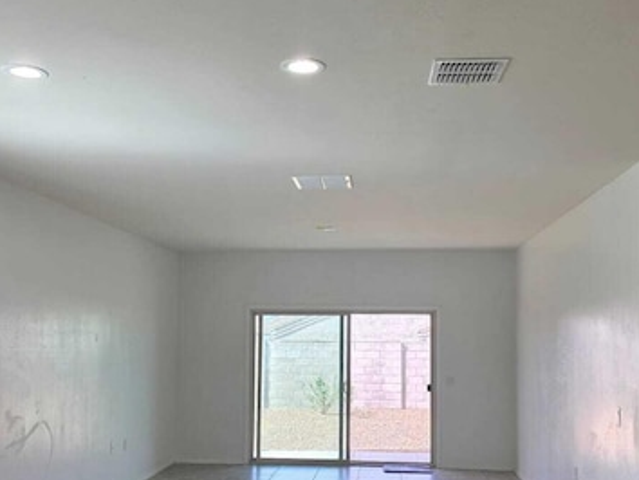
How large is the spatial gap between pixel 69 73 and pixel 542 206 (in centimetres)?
391

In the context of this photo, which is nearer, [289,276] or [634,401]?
[634,401]

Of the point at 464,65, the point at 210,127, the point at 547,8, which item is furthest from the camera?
the point at 210,127

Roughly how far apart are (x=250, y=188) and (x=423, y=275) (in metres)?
3.97

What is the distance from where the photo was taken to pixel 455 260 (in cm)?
840

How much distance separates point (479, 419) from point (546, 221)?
3.01m

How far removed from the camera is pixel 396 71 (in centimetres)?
276

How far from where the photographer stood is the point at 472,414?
26.8 feet

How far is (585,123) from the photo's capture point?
3.40m

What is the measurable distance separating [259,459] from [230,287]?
2.16 metres

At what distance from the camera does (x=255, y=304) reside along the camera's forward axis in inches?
337

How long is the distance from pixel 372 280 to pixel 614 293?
415 centimetres

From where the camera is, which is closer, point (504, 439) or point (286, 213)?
point (286, 213)

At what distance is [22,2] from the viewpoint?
2.24m

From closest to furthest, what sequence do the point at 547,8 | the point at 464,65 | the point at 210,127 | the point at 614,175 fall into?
1. the point at 547,8
2. the point at 464,65
3. the point at 210,127
4. the point at 614,175

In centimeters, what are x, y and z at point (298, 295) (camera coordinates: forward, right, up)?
(853, -25, -69)

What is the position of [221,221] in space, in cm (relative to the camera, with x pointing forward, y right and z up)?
(636, -89, 16)

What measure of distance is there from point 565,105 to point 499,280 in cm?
537

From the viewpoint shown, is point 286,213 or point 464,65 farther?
point 286,213

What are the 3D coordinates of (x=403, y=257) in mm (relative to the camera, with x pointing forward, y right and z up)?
(8473, 1025, -220)

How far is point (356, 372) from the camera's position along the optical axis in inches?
335

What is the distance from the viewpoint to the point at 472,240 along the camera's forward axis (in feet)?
24.7

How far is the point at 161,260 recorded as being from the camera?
8.04 m
